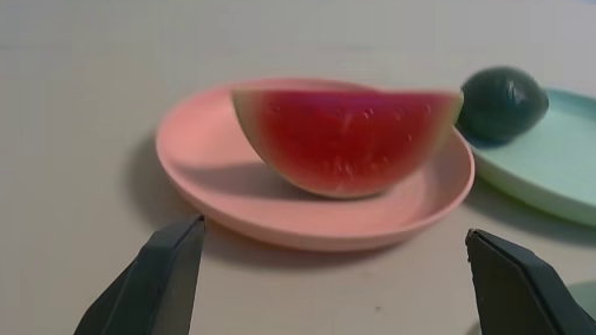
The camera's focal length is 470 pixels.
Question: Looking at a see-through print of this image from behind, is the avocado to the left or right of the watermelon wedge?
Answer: left

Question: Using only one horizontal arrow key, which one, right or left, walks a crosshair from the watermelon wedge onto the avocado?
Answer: right

